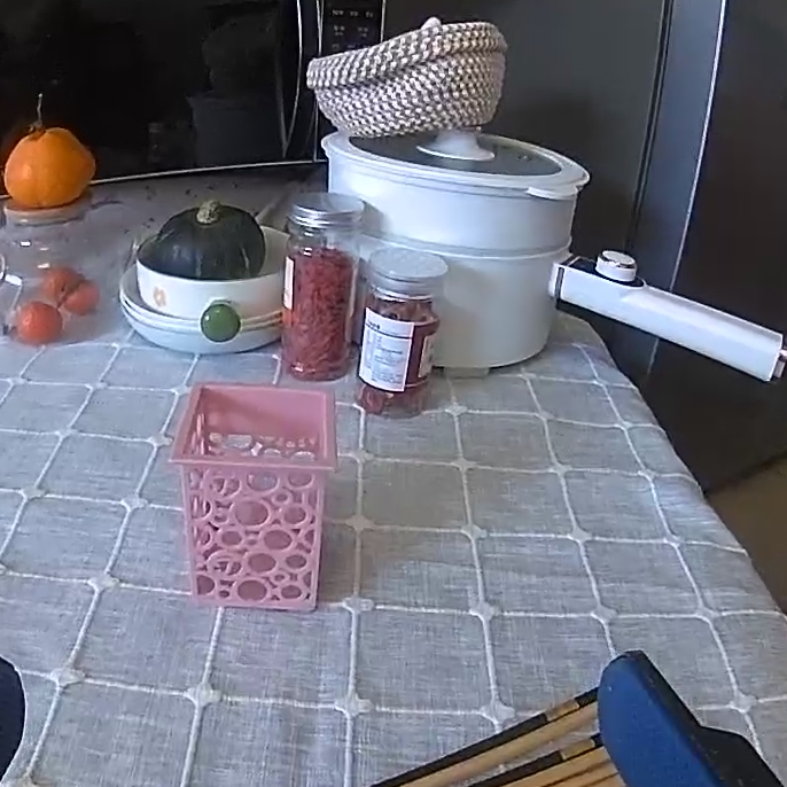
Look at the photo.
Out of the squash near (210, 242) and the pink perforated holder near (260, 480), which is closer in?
The pink perforated holder, by the look of it.
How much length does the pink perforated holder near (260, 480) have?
About 4.7 in.
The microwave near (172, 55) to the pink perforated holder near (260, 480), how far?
Somewhere around 20.5 in.
